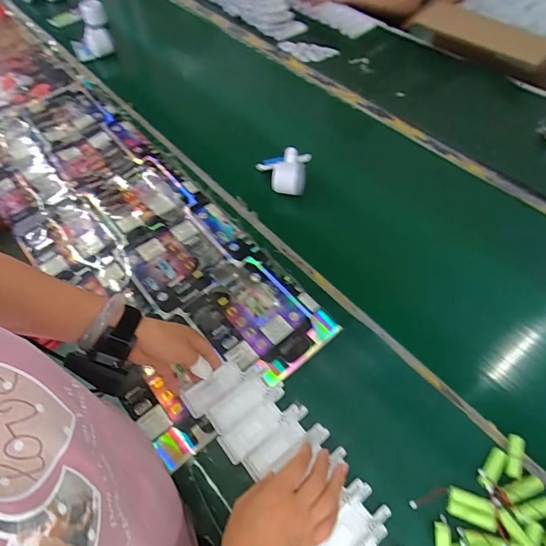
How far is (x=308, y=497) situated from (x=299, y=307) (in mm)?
275

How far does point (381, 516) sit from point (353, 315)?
27.0cm

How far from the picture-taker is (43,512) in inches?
7.62

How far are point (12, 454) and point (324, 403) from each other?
1.264 feet

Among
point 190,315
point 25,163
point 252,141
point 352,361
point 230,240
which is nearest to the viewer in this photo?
point 352,361

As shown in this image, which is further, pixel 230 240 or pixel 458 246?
pixel 458 246

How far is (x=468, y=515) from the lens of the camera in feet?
1.448

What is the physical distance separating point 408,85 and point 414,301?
1.801 ft

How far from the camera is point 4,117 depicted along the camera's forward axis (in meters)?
0.980

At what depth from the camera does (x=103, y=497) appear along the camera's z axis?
0.232 metres

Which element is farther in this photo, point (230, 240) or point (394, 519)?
point (230, 240)

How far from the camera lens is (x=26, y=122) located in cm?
94.7

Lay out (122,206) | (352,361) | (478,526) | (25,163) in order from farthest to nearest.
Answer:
(25,163) → (122,206) → (352,361) → (478,526)

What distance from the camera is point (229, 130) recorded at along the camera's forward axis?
1.374 metres

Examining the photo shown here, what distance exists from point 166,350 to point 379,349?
30.5 cm

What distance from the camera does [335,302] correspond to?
615mm

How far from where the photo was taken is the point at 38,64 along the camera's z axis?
1134 mm

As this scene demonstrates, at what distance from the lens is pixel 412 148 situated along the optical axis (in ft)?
2.859

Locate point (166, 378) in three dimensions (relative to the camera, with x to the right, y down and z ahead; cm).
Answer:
(-14.4, 14.1, 51.2)

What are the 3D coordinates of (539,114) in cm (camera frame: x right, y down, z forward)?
(59.7, -35.5, 85.6)

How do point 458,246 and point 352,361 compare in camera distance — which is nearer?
point 352,361

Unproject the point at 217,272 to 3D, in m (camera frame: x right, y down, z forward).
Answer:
(-0.094, -0.001, 0.649)

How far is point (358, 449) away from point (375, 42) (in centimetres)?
99.1
